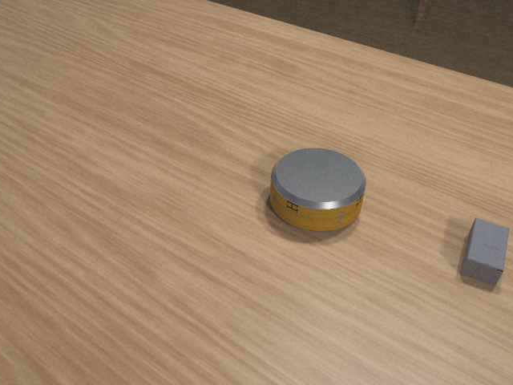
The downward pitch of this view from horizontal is 41°.
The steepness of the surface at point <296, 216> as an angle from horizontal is 90°.
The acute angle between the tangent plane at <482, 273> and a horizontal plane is 90°.
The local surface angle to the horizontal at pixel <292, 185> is 0°.
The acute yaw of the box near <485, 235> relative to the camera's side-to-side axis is 64°.
